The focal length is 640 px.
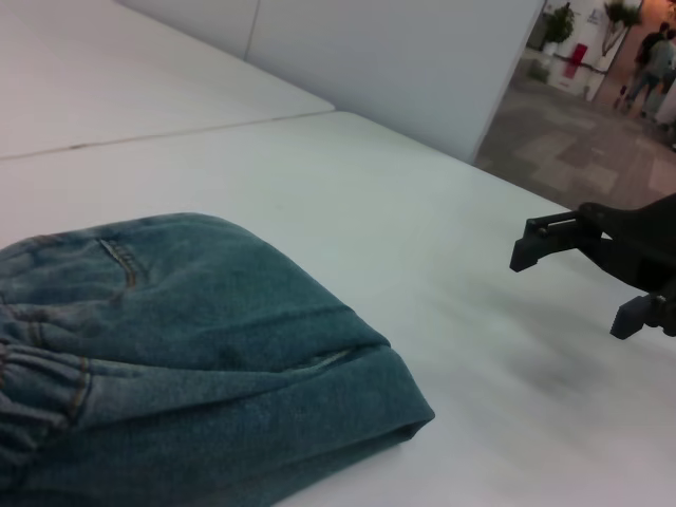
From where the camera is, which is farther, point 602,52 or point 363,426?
point 602,52

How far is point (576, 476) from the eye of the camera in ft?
1.138

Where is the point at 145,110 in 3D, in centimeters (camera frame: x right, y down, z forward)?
(-18.9, -14.9, 66.0)

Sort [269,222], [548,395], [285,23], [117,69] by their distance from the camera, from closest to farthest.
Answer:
1. [548,395]
2. [269,222]
3. [117,69]
4. [285,23]

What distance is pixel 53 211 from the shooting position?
427 mm

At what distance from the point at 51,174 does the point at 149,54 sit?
440mm

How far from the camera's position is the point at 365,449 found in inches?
12.25

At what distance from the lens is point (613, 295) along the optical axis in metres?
0.597

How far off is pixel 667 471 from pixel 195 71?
714mm

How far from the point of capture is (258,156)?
0.642 m

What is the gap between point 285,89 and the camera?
92.7 centimetres

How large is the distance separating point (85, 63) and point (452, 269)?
48.4cm

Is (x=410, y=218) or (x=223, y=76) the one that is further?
(x=223, y=76)

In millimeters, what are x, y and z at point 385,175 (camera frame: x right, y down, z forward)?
(60, -90, 716)

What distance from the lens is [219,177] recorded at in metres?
0.564

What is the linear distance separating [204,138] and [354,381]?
0.397 m

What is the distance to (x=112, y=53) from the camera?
0.808 metres
